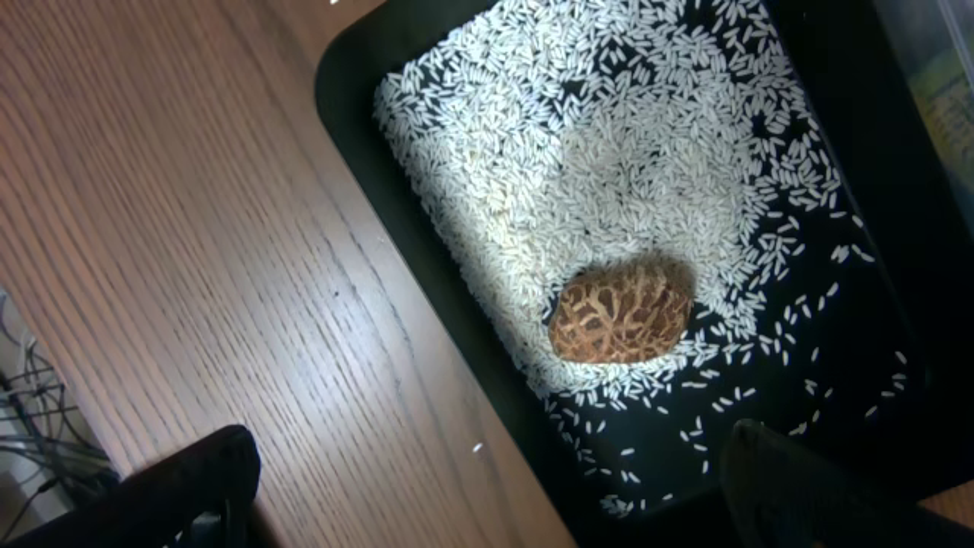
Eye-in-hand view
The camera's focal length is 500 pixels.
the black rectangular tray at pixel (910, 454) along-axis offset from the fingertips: 0.094 meters
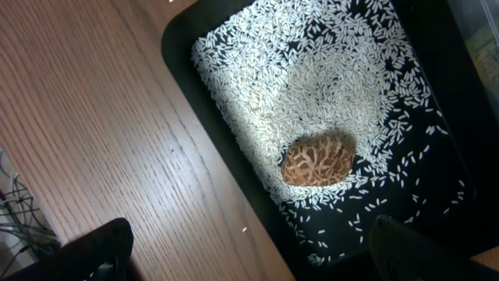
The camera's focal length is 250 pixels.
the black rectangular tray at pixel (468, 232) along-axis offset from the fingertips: 0.093 meters
